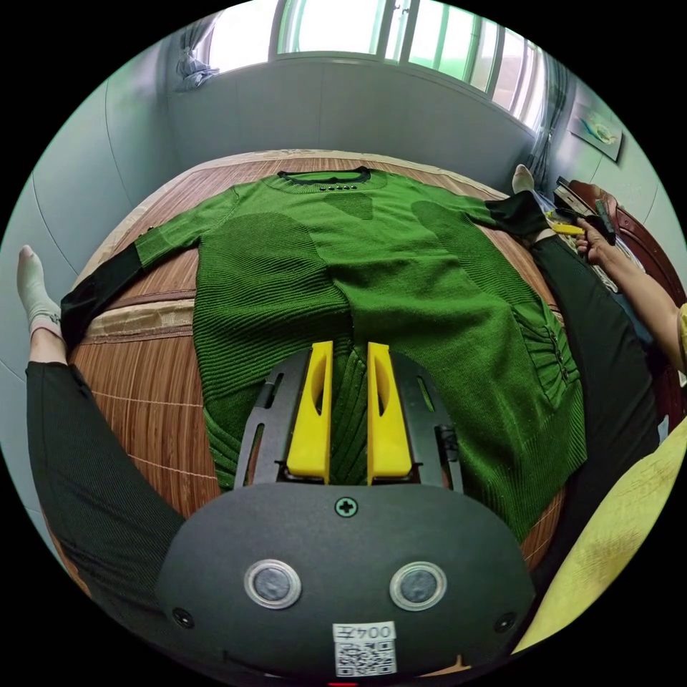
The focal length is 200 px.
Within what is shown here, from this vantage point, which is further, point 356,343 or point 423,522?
point 356,343

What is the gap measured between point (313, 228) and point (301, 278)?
0.12 m

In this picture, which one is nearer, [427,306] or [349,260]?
[427,306]

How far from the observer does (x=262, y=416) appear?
77 mm

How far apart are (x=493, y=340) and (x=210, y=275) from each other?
353 millimetres

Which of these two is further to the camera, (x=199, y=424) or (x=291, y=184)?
(x=291, y=184)

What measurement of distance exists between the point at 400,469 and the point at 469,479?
146 millimetres

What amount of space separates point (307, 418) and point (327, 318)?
122 millimetres

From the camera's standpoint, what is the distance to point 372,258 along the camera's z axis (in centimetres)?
24.5

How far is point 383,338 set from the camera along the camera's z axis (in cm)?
18.6

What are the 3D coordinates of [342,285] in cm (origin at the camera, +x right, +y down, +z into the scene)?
(-0.4, -7.1, 21.9)

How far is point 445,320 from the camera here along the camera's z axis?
200 millimetres

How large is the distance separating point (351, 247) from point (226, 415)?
24.7 centimetres

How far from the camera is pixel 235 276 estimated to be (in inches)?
8.51

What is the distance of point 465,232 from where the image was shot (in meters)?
0.34

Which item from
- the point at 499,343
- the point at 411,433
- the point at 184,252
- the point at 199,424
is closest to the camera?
the point at 411,433

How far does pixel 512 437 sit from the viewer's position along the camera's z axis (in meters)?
0.16

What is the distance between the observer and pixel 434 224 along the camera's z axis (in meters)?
0.33

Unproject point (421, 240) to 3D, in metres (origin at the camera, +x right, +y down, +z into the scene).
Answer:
(0.122, -0.177, 0.289)

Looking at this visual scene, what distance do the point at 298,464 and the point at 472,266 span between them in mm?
356

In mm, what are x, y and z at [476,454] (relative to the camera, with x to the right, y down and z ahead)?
(124, 101, 152)

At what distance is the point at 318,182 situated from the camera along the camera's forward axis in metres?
0.38

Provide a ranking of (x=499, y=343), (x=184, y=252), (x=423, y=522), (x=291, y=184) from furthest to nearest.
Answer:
(x=291, y=184)
(x=184, y=252)
(x=499, y=343)
(x=423, y=522)
